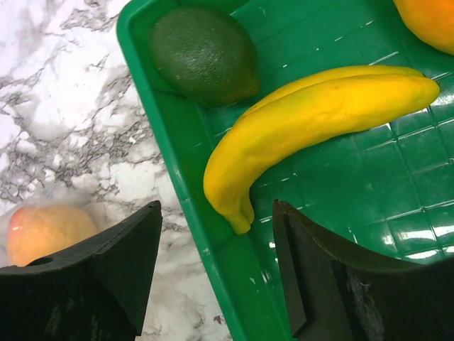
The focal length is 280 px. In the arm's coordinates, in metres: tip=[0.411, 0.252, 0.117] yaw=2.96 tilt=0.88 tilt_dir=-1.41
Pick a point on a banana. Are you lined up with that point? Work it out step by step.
Banana: at (328, 109)
Where the gripper would land if lowered straight down: (247, 196)
Offset right in the image ≈ 0.054 m
Offset up in the image ≈ 0.053 m
Image right, in the arm's axes = (cos(yaw), sin(yaw)) = (cos(2.96), sin(2.96)) = (-0.984, 0.181)
Image up, in the arm's axes = (-sin(yaw), cos(yaw)) = (-0.181, -0.984)
Move = offset right · image right + offset up · image up = 0.054 · (-0.984, 0.181) + 0.053 · (-0.181, -0.984) = (-0.063, -0.042) m
New position = tip + move = (0.411, 0.252) + (-0.063, -0.042) = (0.348, 0.210) m
Distance to move = √((-0.063)² + (-0.042)²) = 0.076 m
Lined up (within 0.02 m)? 0.076 ≥ 0.02, so no
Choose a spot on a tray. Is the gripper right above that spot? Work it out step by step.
Tray: at (377, 186)
Where the gripper would land if lowered straight down: (247, 196)
Offset right in the image ≈ 0.087 m
Offset up in the image ≈ 0.005 m
Image right, in the arm's axes = (cos(yaw), sin(yaw)) = (cos(2.96), sin(2.96)) = (-0.984, 0.181)
Image up, in the arm's axes = (-sin(yaw), cos(yaw)) = (-0.181, -0.984)
Move = offset right · image right + offset up · image up = 0.087 · (-0.984, 0.181) + 0.005 · (-0.181, -0.984) = (-0.087, 0.011) m
New position = tip + move = (0.411, 0.252) + (-0.087, 0.011) = (0.324, 0.263) m
Distance to move = √((-0.087)² + 0.011²) = 0.088 m
Lined up (within 0.02 m)? 0.088 ≥ 0.02, so no
